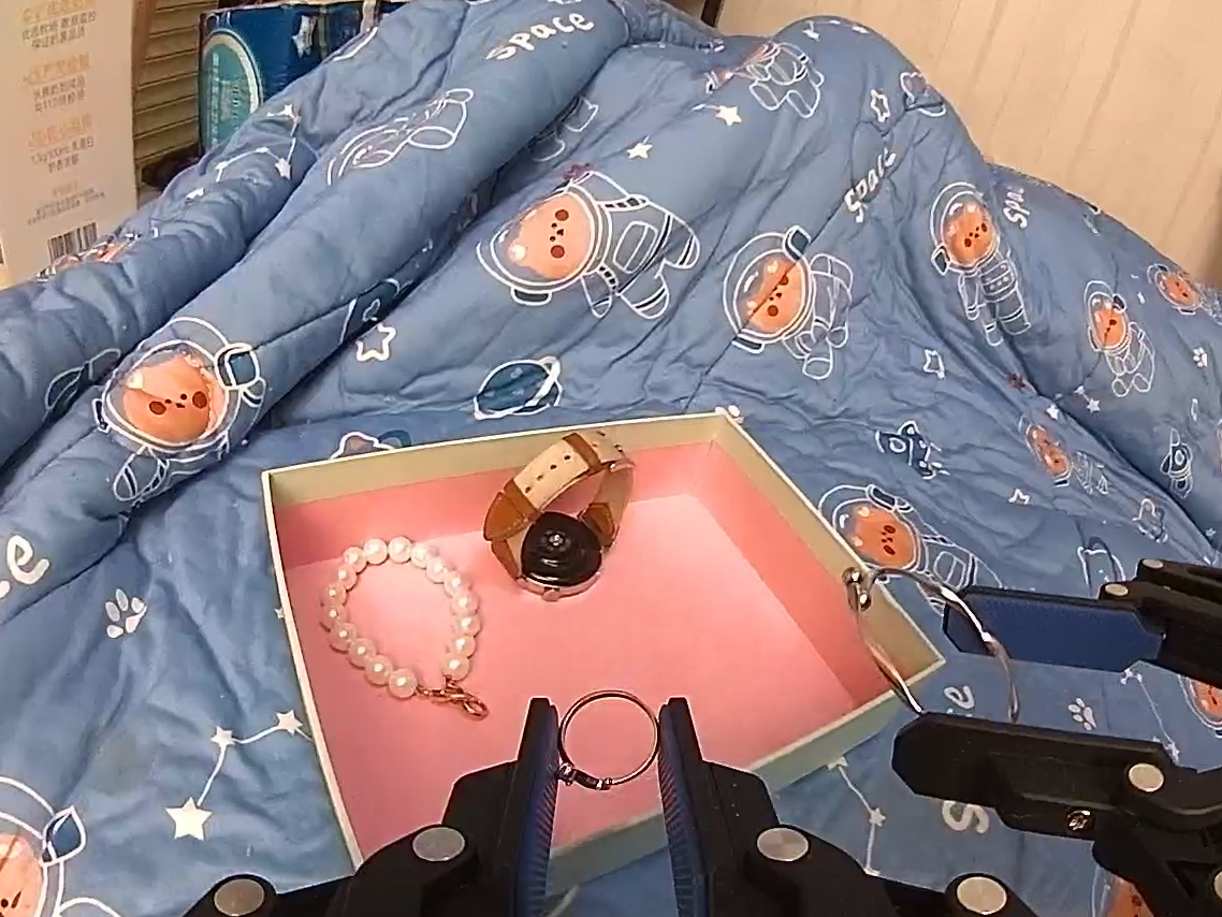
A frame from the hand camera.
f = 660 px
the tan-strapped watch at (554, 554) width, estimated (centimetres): 6
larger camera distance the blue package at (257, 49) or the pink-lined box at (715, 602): blue package
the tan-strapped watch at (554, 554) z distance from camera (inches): 10
